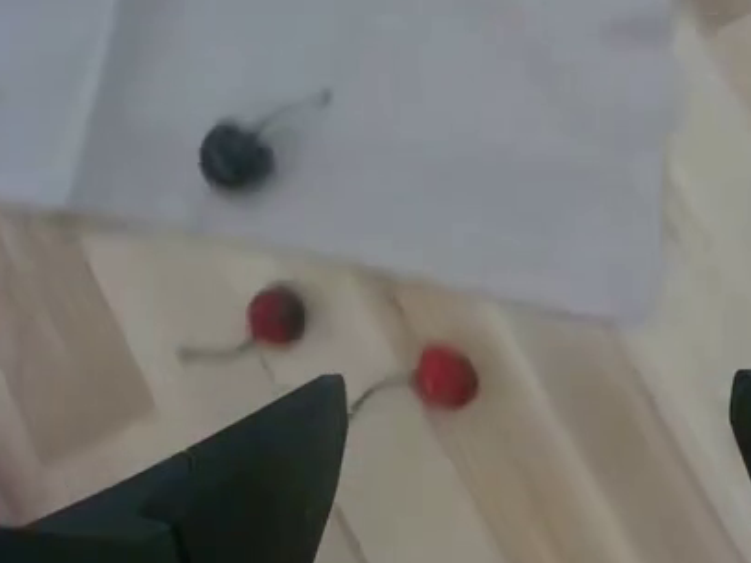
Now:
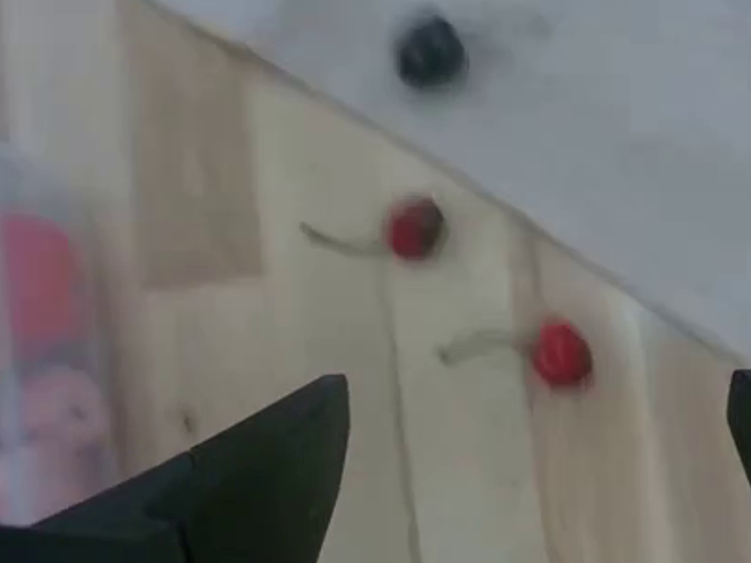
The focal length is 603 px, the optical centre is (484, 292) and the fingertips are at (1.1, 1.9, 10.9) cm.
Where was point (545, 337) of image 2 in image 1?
[424, 366]
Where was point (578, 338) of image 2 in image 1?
[456, 357]
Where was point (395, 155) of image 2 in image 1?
[239, 259]
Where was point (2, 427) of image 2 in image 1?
out of view
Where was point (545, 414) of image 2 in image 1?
[453, 436]
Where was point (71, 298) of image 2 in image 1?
out of view
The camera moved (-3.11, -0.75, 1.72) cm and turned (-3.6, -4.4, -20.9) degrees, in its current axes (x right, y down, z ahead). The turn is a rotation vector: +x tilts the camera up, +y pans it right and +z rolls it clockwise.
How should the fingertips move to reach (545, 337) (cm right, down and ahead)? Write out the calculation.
In image 1: (424, 366)
Lens distortion: small
With the camera's turn undone = (424, 366) rotated by (3.6, 4.4, 20.9) degrees = (454, 311)
Shift in x = 454 - 545 = -91 px
Pixels from centre = 454 - 484 = -30 px
Depth = (focal length * move right - pixels from centre * move ahead) / shift = (603 * (-3.11) - (-30) * 1.72) / (-91) = (-1875.33 - (-51.6)) / (-91) = -1823.73 / (-91) = 20.0 cm
Right of the camera = (x - centre x) * depth / focal length = (545 - 484) * 20.0 / 603 = 2.0 cm
Down from the camera = (y - centre y) * depth / focal length = (337 - 292) * 20.0 / 603 = 1.5 cm
From the fingertips = (right, down, depth) - fingertips = (2.0, 1.5, 20.0) - (1.1, 1.9, 10.9) = (0.9, -0.4, 9.1) cm
Between the fingers? no
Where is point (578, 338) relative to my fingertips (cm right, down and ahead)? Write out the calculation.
In image 1: (456, 357)
Lens distortion: small
With the camera's turn undone = (456, 357) rotated by (3.6, 4.4, 20.9) degrees = (487, 314)
Shift in x = 487 - 578 = -91 px
Pixels from centre = 487 - 484 = 3 px
Depth = (focal length * move right - pixels from centre * move ahead) / shift = (603 * (-3.11) - 3 * 1.72) / (-91) = (-1875.33 - 5.16) / (-91) = -1880.49 / (-91) = 20.7 cm
Right of the camera = (x - centre x) * depth / focal length = (578 - 484) * 20.7 / 603 = 3.2 cm
Down from the camera = (y - centre y) * depth / focal length = (338 - 292) * 20.7 / 603 = 1.6 cm
From the fingertips = (right, down, depth) - fingertips = (3.2, 1.6, 20.7) - (1.1, 1.9, 10.9) = (2.1, -0.3, 9.8) cm
Between the fingers? no
